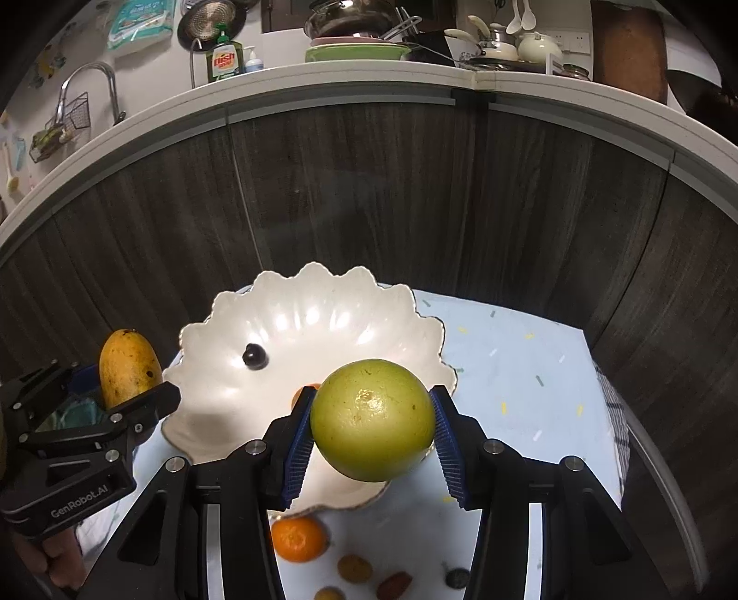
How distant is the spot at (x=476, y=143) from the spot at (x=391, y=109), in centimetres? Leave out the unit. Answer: 19.0
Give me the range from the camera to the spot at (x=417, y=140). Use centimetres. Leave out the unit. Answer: 43.4
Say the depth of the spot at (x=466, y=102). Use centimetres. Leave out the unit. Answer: 40.1
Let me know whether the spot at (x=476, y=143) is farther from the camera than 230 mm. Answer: Yes
